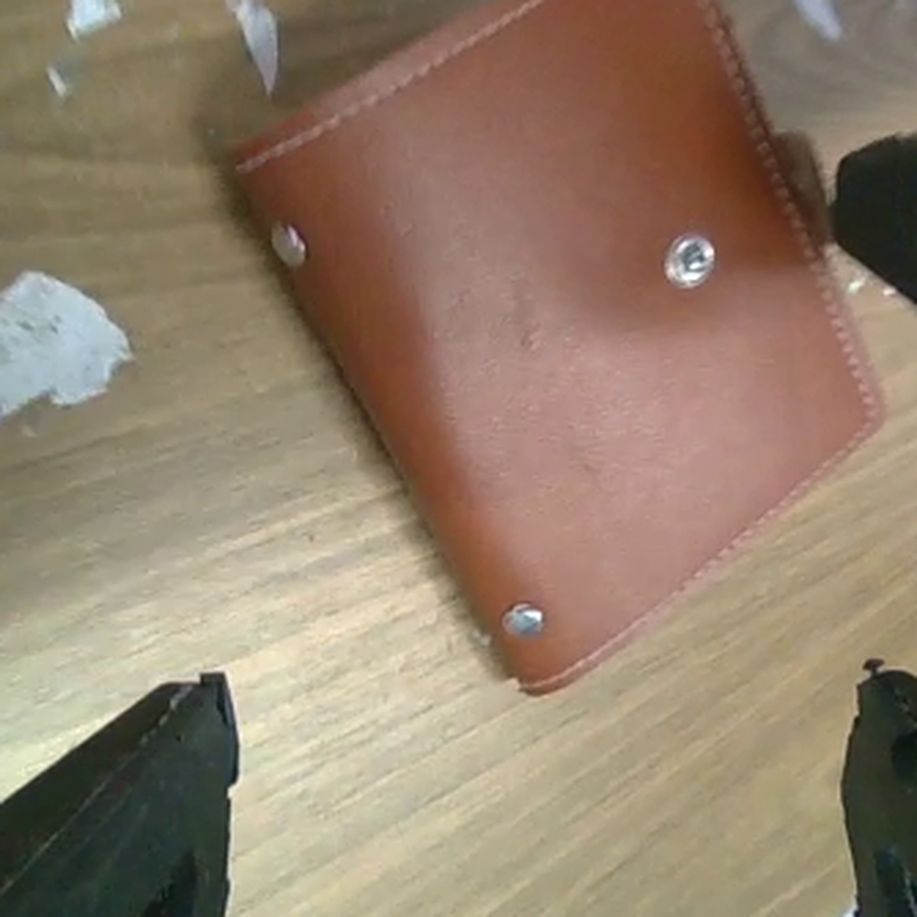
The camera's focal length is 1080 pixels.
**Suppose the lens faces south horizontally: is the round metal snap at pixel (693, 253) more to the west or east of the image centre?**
west

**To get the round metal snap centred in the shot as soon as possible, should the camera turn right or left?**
right

